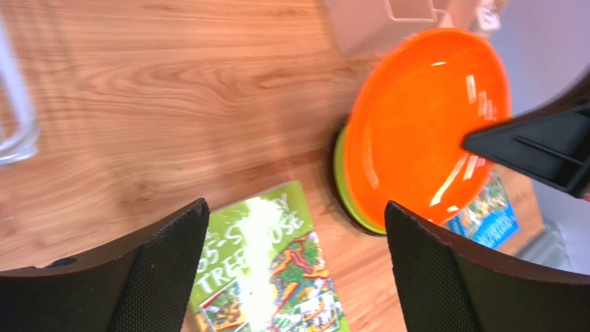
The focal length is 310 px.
* **the surface at [351, 50] distance from the surface at [576, 72]:** 46.5 cm
* **the surface at [18, 98] distance from the surface at [521, 49]:** 77.1 cm
* **the surface at [570, 178] distance from the surface at [280, 306]:** 25.4 cm
* **the surface at [18, 98] range from camera:** 22.8 cm
* **the surface at [280, 306] z-depth:** 27.9 cm
* **relative depth the surface at [351, 50] wrt the surface at [23, 69]:** 15.9 cm
* **camera distance the surface at [576, 72] minus the surface at [570, 178]:** 32.6 cm
